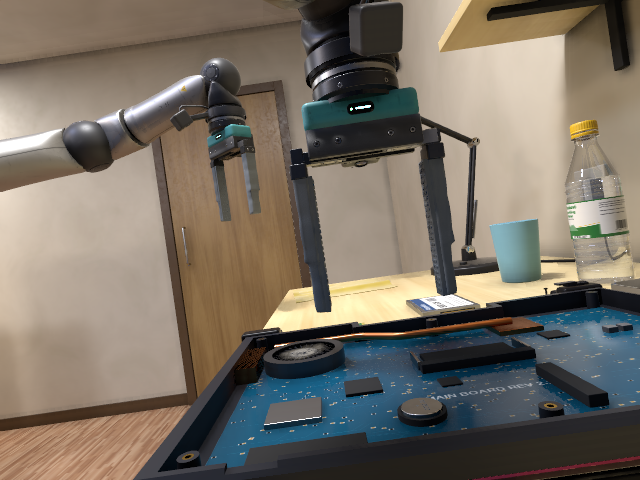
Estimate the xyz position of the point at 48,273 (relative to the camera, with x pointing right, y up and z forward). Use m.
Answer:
(-1.868, -0.231, 2.778)

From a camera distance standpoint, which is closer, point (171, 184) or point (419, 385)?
point (419, 385)

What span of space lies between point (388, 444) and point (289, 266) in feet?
8.564

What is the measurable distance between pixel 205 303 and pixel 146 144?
7.031 feet

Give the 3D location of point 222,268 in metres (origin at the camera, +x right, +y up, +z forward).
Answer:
(-0.665, -0.194, 2.752)

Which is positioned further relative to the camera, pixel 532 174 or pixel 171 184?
pixel 171 184

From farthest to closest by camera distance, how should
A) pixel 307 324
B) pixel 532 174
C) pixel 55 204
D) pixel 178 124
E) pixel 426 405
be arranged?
pixel 55 204 → pixel 532 174 → pixel 178 124 → pixel 307 324 → pixel 426 405

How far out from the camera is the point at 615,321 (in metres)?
0.306

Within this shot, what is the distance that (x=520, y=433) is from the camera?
14.9 centimetres

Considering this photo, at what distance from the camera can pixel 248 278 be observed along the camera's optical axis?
2750 mm

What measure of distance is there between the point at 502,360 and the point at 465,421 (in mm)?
82

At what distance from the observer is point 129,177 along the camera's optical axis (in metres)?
2.775

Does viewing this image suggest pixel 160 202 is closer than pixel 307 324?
No

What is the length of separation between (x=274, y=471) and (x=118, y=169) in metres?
3.016

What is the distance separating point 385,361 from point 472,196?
0.671 meters

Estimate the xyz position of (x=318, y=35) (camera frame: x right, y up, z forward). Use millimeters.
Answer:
(-1, 143, 281)

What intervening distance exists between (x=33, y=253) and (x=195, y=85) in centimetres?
277.0

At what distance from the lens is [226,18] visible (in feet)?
8.616

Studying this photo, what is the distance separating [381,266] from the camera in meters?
2.762

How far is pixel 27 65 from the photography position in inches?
109.50

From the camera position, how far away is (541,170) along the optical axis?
0.911m

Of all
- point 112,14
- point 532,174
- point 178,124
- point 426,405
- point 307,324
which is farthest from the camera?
point 112,14

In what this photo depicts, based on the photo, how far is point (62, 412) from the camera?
2.763 meters
